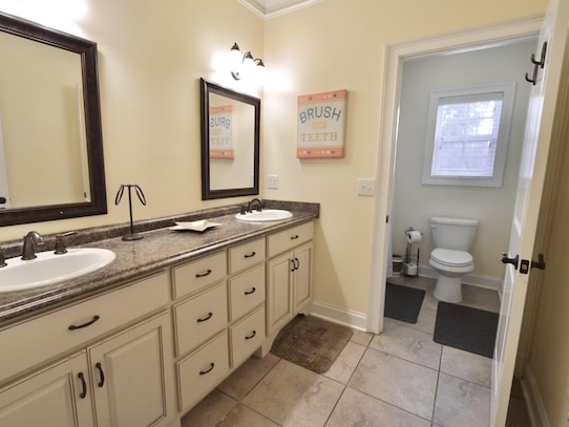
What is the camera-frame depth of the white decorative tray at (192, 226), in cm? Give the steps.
Edge pixels: (169, 229), (222, 224)
Actual size across the view ≈ 31.0 cm
Apparent size = sqrt((222 - 169)^2 + (229 - 224)^2) = 53 px
Focal length ≈ 290 px
Depth = focal length * actual size / apparent size = 290 * 31.0 / 53 = 169.6 cm
